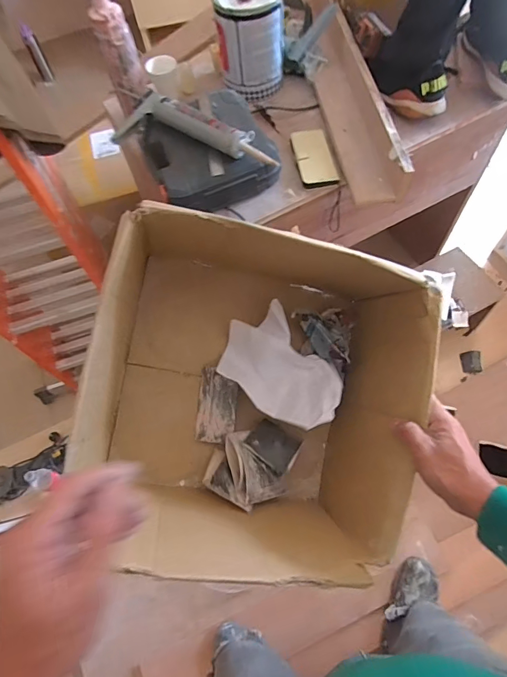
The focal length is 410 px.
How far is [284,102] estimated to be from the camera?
41.95 inches

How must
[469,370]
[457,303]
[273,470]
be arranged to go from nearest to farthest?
[273,470] < [457,303] < [469,370]

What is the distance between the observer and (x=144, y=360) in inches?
24.15

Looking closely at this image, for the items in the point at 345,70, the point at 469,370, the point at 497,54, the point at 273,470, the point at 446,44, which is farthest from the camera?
the point at 469,370

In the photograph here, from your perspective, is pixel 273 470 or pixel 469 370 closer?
pixel 273 470

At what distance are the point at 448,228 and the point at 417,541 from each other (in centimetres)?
100.1

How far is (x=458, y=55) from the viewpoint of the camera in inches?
42.11

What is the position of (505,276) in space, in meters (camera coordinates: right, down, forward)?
(0.982, -0.241, 1.610)

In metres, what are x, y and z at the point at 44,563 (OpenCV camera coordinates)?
(-0.128, 0.138, 0.254)

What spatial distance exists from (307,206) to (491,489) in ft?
2.29

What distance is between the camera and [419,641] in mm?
625

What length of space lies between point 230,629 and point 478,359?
1.14 meters

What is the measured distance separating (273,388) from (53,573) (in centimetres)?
38.4

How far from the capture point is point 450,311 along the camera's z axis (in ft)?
4.14

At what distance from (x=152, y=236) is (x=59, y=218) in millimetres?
436

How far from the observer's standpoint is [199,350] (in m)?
0.63

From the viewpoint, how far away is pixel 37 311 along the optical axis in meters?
1.25

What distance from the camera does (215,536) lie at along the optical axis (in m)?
0.53

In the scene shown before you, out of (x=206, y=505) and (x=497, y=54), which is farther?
(x=497, y=54)

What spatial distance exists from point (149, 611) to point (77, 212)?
1.12 meters

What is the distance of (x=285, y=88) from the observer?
1089 millimetres

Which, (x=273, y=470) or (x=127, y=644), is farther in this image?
(x=127, y=644)

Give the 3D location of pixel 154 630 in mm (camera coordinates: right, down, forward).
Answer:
(-279, 824, 1169)
